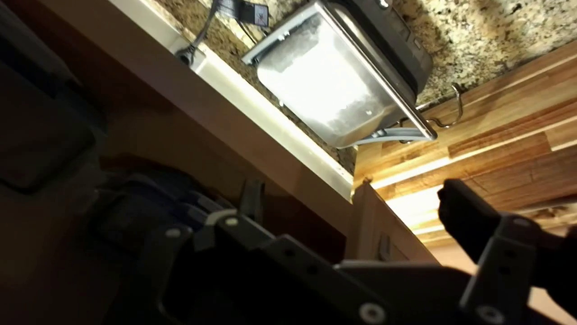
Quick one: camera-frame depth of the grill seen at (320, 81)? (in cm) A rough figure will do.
65
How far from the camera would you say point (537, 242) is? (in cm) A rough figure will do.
10
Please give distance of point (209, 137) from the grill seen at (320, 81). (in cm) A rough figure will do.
42
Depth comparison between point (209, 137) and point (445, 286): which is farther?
point (209, 137)
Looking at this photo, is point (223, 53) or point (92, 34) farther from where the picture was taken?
point (223, 53)
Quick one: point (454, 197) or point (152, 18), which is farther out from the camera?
point (152, 18)
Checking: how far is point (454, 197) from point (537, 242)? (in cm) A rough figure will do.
4
